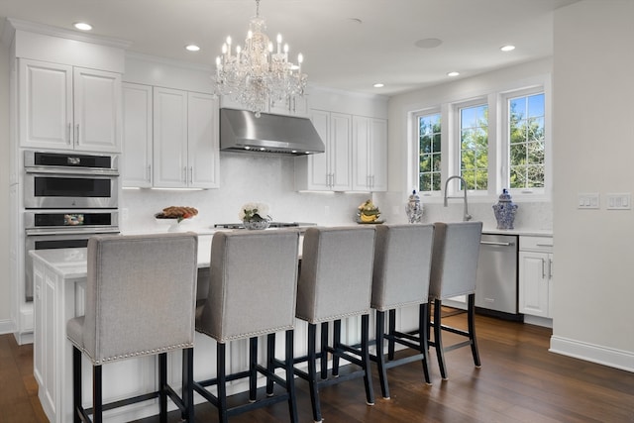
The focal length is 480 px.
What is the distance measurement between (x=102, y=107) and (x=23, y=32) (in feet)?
2.62

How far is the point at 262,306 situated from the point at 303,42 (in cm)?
283

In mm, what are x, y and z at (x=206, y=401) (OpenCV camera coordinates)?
(-640, 1102, 2766)

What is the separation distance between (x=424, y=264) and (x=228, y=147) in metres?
2.82

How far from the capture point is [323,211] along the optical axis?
638 centimetres

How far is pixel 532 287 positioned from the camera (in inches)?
176

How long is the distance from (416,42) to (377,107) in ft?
7.24

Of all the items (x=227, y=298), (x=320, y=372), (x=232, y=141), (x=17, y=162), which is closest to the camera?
(x=227, y=298)

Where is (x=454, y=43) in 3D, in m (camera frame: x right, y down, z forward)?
(1.25, -1.54, 4.36)

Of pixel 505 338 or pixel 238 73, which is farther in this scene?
pixel 505 338

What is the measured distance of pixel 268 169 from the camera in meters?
5.91

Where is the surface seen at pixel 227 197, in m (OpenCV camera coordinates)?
(-1.04, -0.16, 5.55)

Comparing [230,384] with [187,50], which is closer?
[230,384]

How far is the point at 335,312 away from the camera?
2596 mm

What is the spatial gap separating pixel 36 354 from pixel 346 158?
4268mm

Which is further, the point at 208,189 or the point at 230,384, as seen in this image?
the point at 208,189

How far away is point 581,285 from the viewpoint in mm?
3510

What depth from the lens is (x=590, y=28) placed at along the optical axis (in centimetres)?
342

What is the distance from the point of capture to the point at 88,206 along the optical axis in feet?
13.5

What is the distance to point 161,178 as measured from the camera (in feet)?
15.7

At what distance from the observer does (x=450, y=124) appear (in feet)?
19.2

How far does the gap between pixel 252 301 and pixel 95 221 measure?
2.51 meters

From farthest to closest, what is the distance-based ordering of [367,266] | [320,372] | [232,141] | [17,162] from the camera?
1. [232,141]
2. [17,162]
3. [320,372]
4. [367,266]
